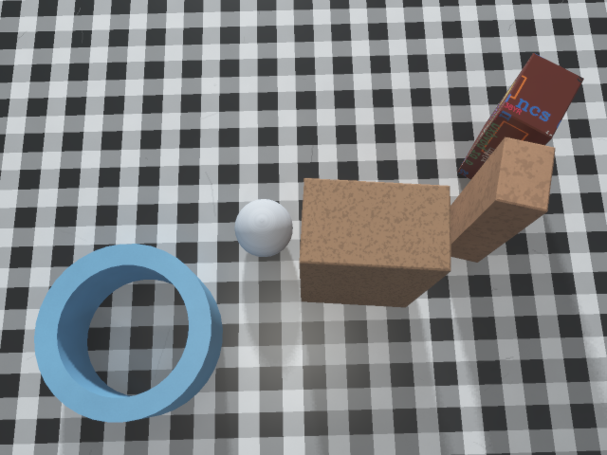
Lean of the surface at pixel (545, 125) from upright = 90 degrees
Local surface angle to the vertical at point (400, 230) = 90 degrees
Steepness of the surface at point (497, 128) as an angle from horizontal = 90 degrees
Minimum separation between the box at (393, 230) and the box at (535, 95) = 67 mm
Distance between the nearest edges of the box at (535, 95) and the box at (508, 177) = 18 mm
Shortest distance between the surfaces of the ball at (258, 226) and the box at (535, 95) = 123 mm
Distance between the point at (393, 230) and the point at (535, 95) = 126 mm
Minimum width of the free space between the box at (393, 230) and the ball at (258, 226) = 8 mm
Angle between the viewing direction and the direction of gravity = 16 degrees
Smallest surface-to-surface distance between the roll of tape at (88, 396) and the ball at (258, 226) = 34 mm
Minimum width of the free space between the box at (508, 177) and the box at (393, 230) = 23 mm
